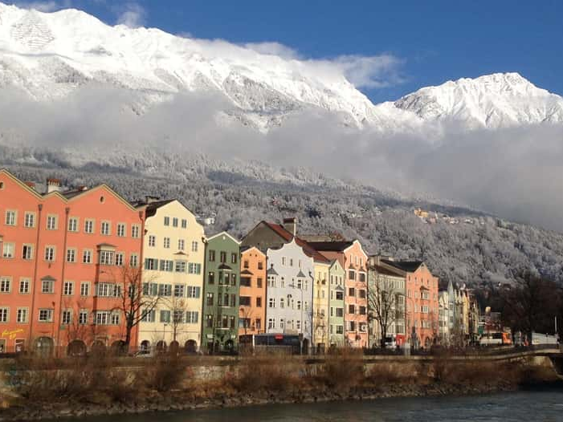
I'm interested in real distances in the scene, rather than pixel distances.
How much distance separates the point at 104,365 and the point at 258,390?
53.0ft

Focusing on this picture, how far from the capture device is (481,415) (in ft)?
239

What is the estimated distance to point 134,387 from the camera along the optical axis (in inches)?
2748

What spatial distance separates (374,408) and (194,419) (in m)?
19.1

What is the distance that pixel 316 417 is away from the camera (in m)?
67.3

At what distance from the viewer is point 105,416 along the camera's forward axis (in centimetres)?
6363

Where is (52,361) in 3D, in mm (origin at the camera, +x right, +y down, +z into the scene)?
(-16936, 11147, 65707)

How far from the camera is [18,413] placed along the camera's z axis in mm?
60673

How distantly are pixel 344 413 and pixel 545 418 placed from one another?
16.4 metres

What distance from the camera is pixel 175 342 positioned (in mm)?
76366

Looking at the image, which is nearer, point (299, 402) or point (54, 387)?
point (54, 387)

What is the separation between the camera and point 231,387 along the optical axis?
77786 mm

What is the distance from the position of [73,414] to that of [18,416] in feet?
14.6

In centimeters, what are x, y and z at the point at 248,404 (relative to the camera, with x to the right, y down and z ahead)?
(-278, 1639, 7469)

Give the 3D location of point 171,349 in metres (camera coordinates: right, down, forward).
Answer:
(-9.24, 11.64, 74.37)

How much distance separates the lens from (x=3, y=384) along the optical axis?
6383cm

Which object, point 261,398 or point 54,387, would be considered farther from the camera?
point 261,398

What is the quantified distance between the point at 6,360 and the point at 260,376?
23.7m

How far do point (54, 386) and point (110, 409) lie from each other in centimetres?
445

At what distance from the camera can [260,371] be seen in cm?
7986
